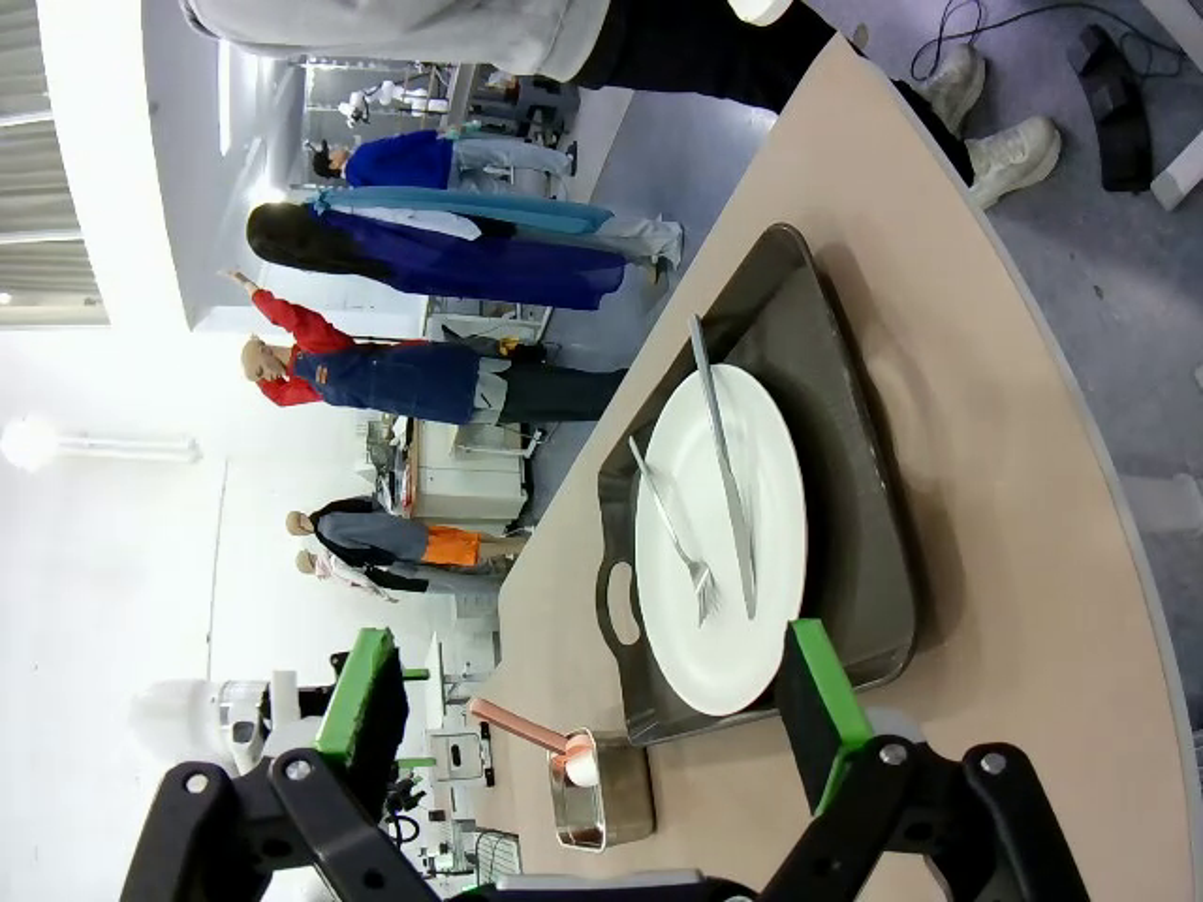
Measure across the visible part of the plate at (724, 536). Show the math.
Physical span ~ 25.1 cm
Edges: (719, 365), (719, 716)
Span in the image = 716 - 365 = 351 px
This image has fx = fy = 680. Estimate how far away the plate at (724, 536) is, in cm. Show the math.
Distance from the camera = focal length * physical span / span in the image = 680 * 25.1 / 351 = 48.6 cm
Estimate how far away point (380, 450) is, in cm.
476.9
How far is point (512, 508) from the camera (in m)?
4.691
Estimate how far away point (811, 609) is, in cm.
40.4
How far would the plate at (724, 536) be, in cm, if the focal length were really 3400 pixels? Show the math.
Distance from the camera = focal length * physical span / span in the image = 3400 * 25.1 / 351 = 243.1 cm
